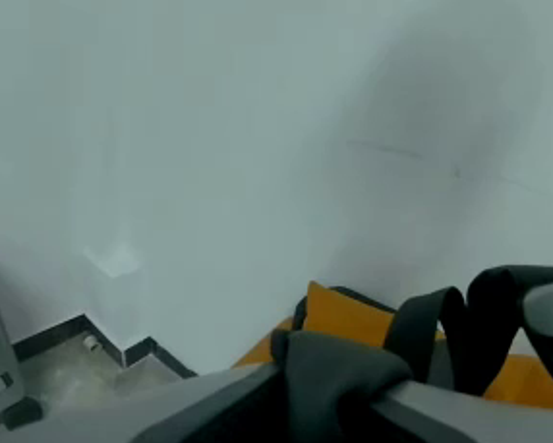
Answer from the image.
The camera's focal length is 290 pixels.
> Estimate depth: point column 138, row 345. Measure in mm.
The camera is 1071 mm from point column 138, row 345.
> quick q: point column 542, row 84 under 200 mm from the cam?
no
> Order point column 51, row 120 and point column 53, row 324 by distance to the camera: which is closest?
I'd say point column 51, row 120.
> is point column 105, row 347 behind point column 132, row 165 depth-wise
yes
